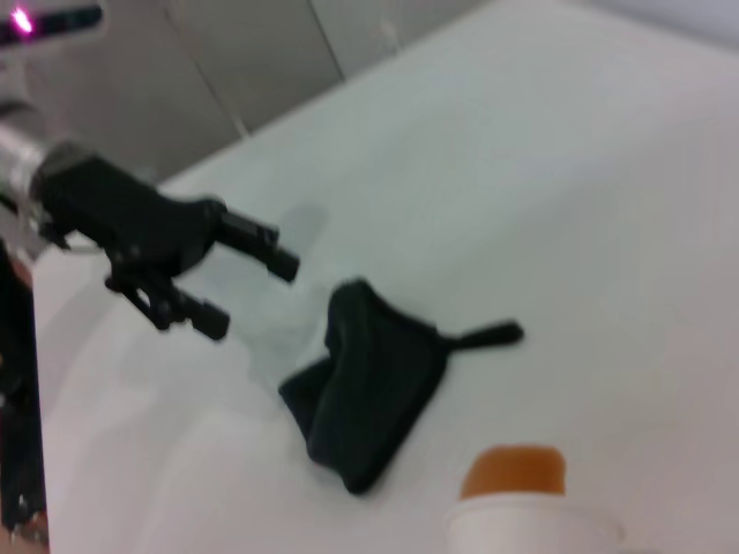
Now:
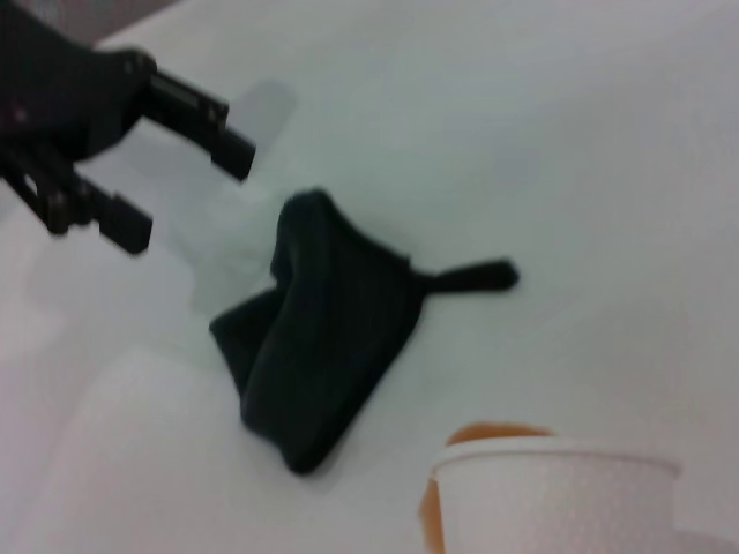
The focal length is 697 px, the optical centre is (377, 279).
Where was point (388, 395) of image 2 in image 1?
[423, 431]
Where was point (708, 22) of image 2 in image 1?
[667, 123]
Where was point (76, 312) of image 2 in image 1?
[171, 388]
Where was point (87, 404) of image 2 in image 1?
[184, 458]
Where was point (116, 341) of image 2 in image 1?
[204, 408]
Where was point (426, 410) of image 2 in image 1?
[454, 440]
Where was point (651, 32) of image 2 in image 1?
[621, 135]
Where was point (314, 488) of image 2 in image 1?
[368, 504]
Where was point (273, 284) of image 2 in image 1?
[326, 354]
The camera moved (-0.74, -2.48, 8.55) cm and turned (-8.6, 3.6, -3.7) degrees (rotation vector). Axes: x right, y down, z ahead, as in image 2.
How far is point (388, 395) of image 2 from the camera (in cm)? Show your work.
In image 1: (423, 431)
Lens distortion: small
Corrected for the turn = (423, 431) rotated by (8.6, -3.6, 3.7) degrees = (372, 325)
Parallax in y = 325 − 395 = -70 px
Pixels from centre = 325 − 279 = 46 px
Depth = (focal length × move down − pixels from centre × move ahead) ÷ parallax = (697 × (-2.48) − 46 × 8.55) ÷ (-70) = (-1728.56 − 393.3) ÷ (-70) = -2121.86 ÷ (-70) = 30.3 cm
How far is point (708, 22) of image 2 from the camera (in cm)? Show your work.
In image 1: (667, 123)
Lens distortion: small
Corrected for the turn = (667, 123) rotated by (8.6, -3.6, 3.7) degrees = (641, 32)
Parallax in x = 641 − 708 = -67 px
Pixels from centre = 641 − 377 = 264 px
Depth = (focal length × move right − pixels from centre × move ahead) ÷ parallax = (697 × (-0.74) − 264 × 8.55) ÷ (-67) = (-515.78 − 2257.2) ÷ (-67) = -2772.98 ÷ (-67) = 41.4 cm
